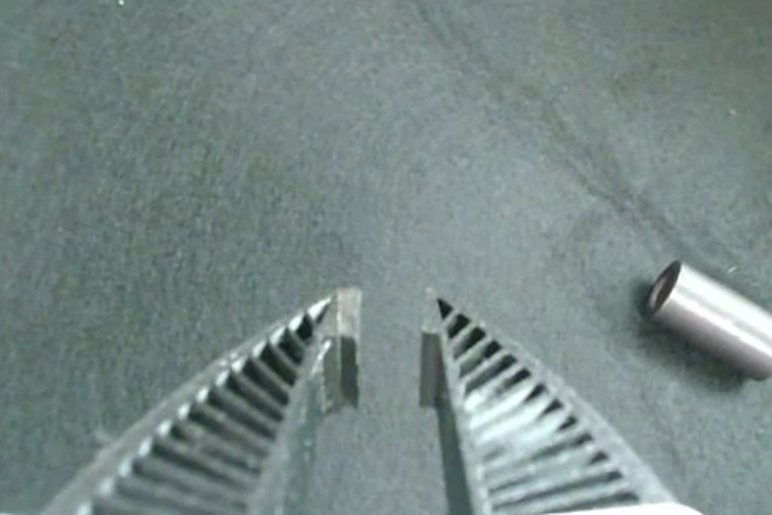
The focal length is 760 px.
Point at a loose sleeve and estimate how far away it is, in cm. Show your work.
Position in the image: (717, 317)
Endpoints: (702, 351), (736, 294)
Size in pixels = sqrt((736 - 702)^2 + (351 - 294)^2) = 66 px
Actual size ≈ 1.7 cm
Distance = focal length * actual size / size in pixels = 760 * 1.7 / 66 = 19.6 cm
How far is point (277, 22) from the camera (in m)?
0.22
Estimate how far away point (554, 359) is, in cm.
19.1
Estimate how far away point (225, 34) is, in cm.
21.4
